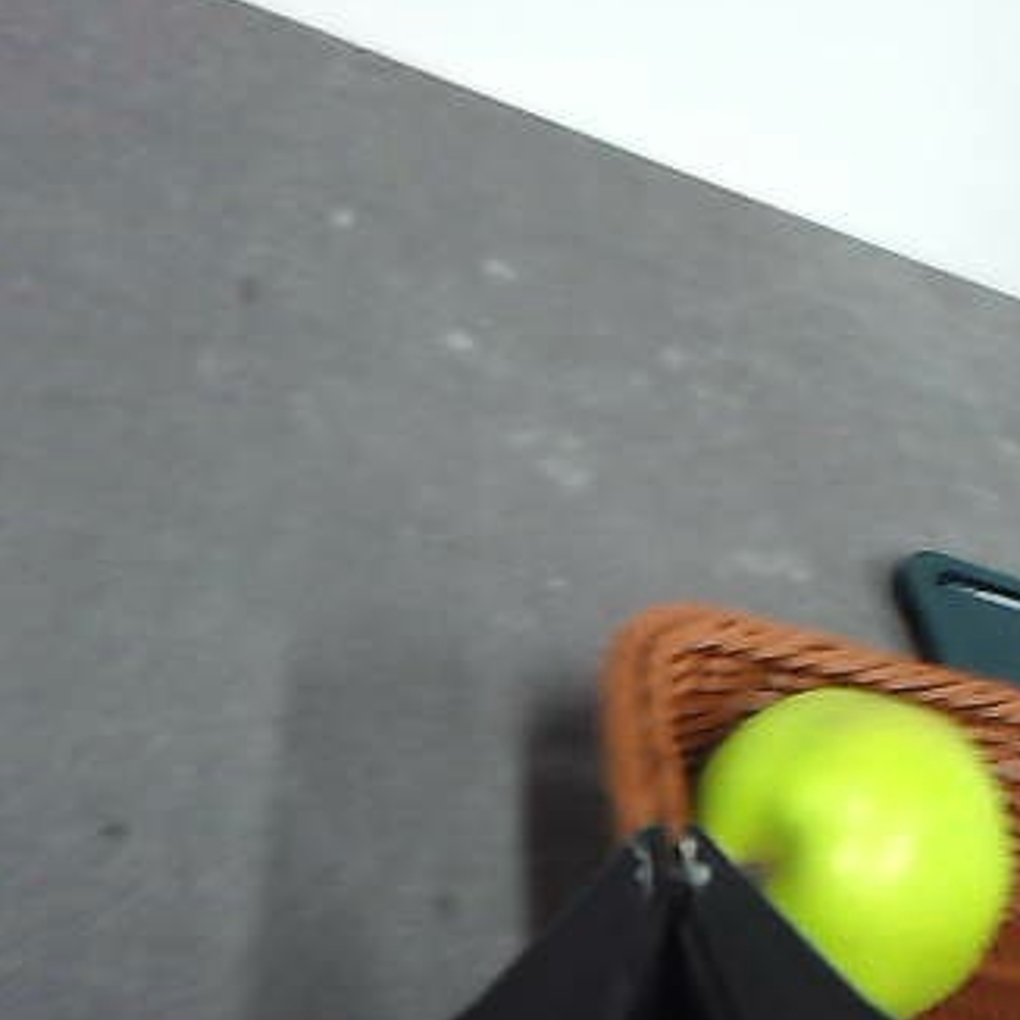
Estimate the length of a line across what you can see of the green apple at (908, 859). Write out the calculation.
Actual size ≈ 6.8 cm
Opposite edges: (760, 712), (993, 944)
Size in the image = √((993 - 760)² + (944 - 712)²) = 329 px
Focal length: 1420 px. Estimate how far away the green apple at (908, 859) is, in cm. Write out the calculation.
Distance = focal length × actual size / size in the image = 1420 × 6.8 / 329 = 29.3 cm
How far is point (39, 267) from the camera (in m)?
0.450
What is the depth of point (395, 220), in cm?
58.3
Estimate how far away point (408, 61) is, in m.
0.720
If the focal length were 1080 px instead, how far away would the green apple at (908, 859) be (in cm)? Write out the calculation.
Distance = focal length × actual size / size in the image = 1080 × 6.8 / 329 = 22.3 cm
